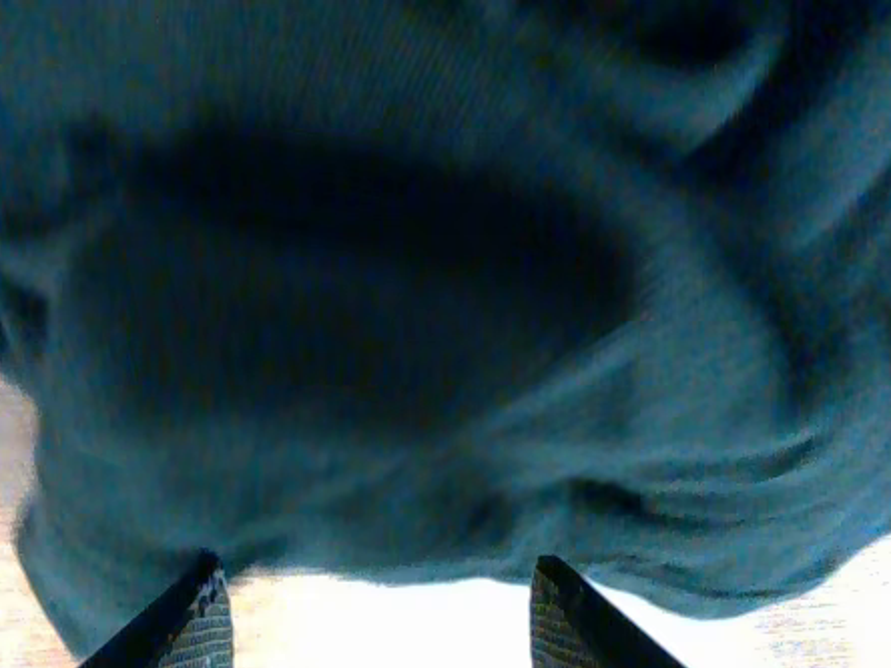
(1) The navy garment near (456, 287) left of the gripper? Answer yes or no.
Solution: no
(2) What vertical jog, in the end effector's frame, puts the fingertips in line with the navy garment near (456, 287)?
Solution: 3.8 cm up
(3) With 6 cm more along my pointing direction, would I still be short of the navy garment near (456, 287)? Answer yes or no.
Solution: no
